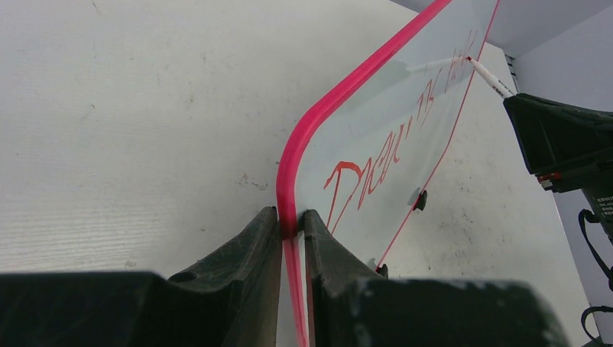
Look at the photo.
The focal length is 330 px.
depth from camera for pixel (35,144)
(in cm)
27.7 cm
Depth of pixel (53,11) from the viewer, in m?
0.315 m
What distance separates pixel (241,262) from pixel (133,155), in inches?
11.0 in
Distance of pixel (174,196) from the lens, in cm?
32.4 cm
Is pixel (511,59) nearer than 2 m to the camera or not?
yep
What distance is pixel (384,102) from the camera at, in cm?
18.1 cm
